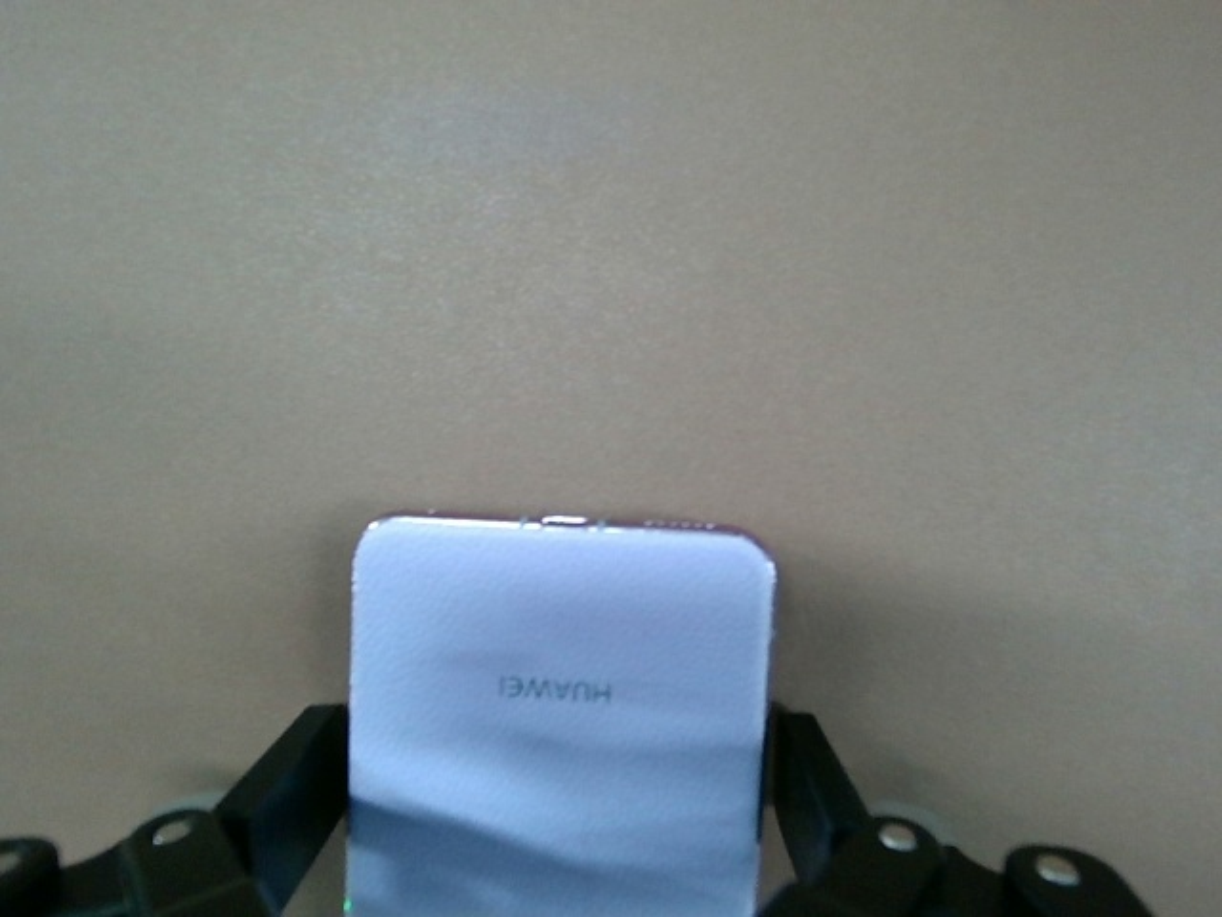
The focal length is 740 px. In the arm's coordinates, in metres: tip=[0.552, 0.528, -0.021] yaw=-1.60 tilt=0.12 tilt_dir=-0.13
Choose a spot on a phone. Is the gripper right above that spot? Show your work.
Phone: at (564, 709)
Spot straight below the gripper: (567, 730)
Error right in the picture ≈ 0.001 m
Error up in the picture ≈ 0.016 m
Picture right, in the arm's axes = (cos(yaw), sin(yaw)) = (cos(-1.60), sin(-1.60)) = (-0.029, -1.000)
Picture up, in the arm's axes = (-sin(yaw), cos(yaw)) = (1.000, -0.029)
Move = error right × picture right + error up × picture up = 0.001 × (-0.029, -1.000) + 0.016 × (1.000, -0.029) = (0.016, -0.001) m
New position = tip + move = (0.552, 0.528) + (0.016, -0.001) = (0.568, 0.527) m
Length of the move = √(0.016² + (-0.001)²) = 0.016 m
Lined up (within 0.02 m)? 0.016 < 0.02, so yes
